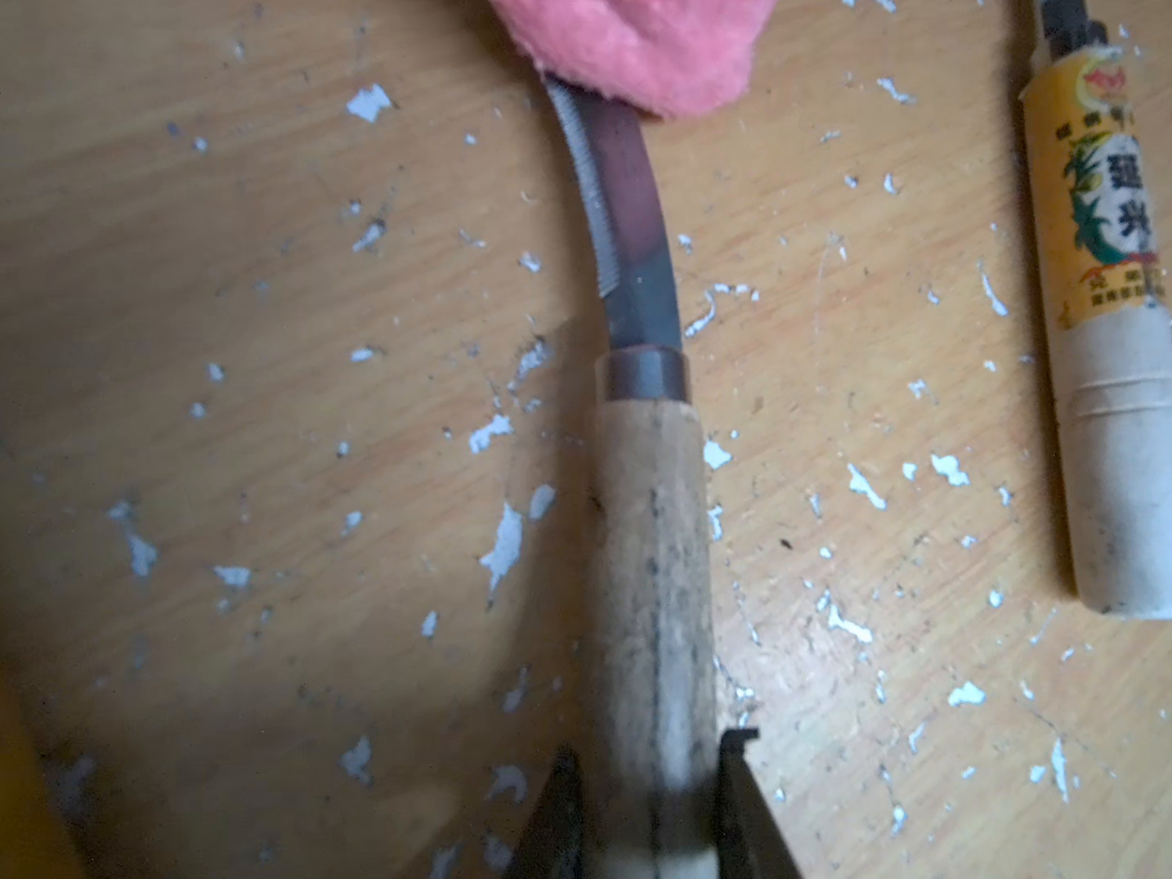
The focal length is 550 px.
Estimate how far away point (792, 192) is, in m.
0.127
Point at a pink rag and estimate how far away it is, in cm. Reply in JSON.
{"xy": [650, 38], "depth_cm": 9.6}
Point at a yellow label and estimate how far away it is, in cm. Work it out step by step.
Pixel: (1087, 174)
Opposite edges: (1070, 54), (1106, 313)
Apparent span = √((1106 − 1070)² + (313 − 54)²) = 261 px
Physical span ≈ 6.2 cm
Depth = focal length × physical span ÷ apparent span = 550 × 6.2 ÷ 261 = 13.1 cm
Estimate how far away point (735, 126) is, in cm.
12.4
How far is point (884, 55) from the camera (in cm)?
13.8
